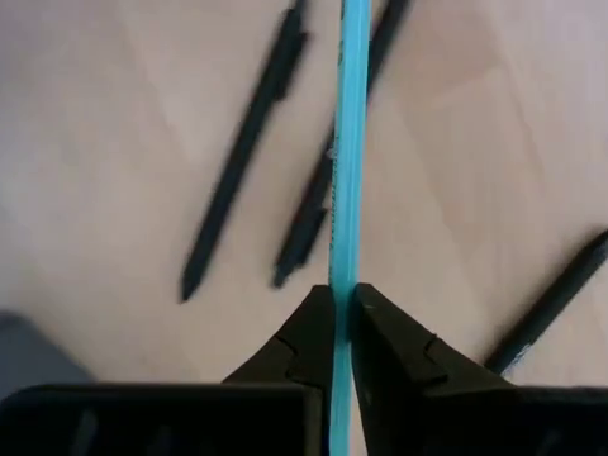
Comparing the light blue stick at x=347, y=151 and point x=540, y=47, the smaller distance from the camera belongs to the light blue stick at x=347, y=151.
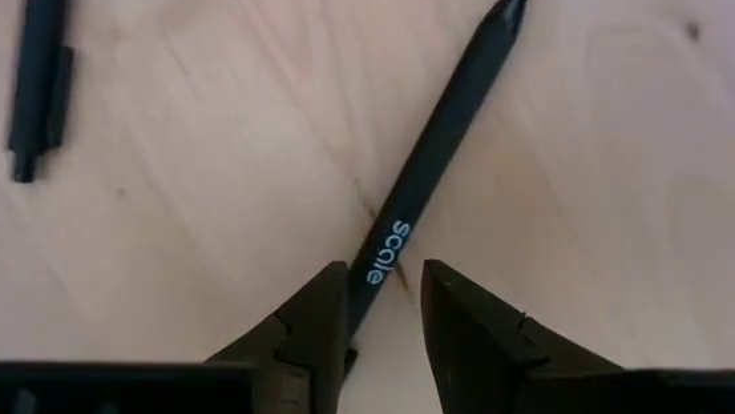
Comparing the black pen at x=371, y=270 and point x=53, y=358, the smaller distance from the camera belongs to the black pen at x=371, y=270.
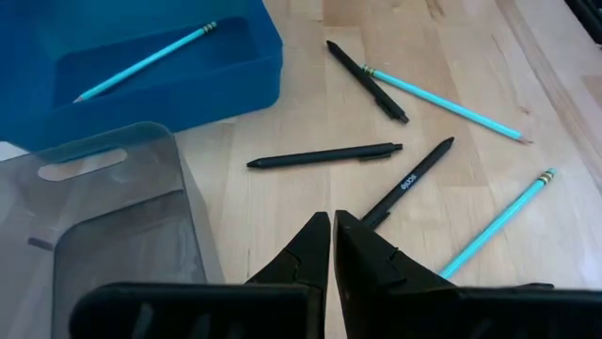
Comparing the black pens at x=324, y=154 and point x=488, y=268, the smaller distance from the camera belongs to point x=488, y=268.
